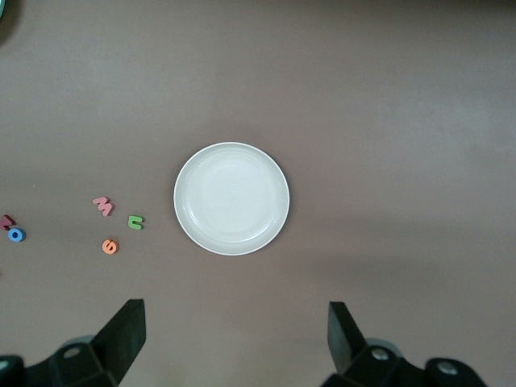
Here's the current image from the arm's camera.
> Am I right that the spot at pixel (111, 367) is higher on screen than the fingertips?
No.
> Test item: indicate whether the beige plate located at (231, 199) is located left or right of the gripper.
That's left.
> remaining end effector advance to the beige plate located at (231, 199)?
About 39.7 centimetres, forward only.
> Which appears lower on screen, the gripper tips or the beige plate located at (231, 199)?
The gripper tips are lower in the photo.
